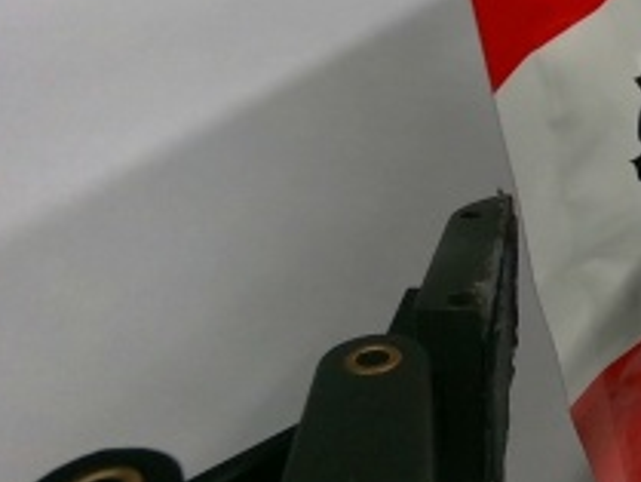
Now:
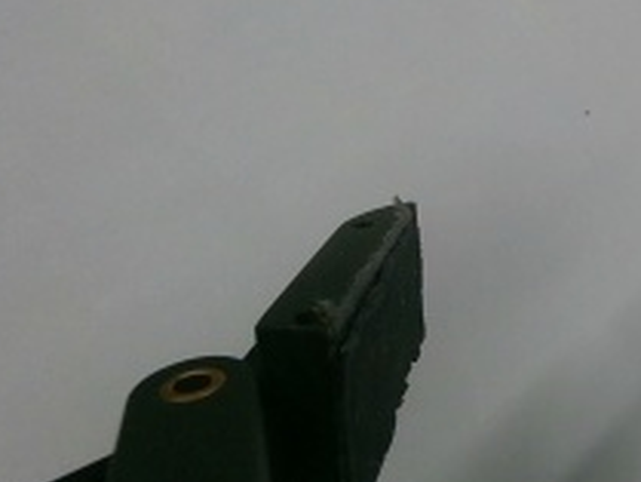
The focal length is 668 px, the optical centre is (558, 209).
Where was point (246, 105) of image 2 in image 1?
[21, 380]
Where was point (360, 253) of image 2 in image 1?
on the gripper
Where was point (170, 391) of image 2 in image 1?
on the gripper
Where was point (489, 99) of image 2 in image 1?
[319, 337]
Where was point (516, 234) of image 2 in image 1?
out of view
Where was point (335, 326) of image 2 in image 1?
on the gripper
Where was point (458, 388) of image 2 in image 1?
out of view
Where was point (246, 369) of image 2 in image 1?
on the gripper
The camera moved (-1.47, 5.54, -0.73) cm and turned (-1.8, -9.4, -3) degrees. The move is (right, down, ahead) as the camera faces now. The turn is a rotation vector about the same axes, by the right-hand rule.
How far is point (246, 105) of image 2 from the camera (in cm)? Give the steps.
Match in image 1: (21, 380)
Lens distortion: too large to triangulate
Estimated depth ~ 17.6 cm
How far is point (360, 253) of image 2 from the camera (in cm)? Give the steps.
Match in image 1: it moves with the camera, so can't triangulate
Estimated depth ~ 8.4 cm
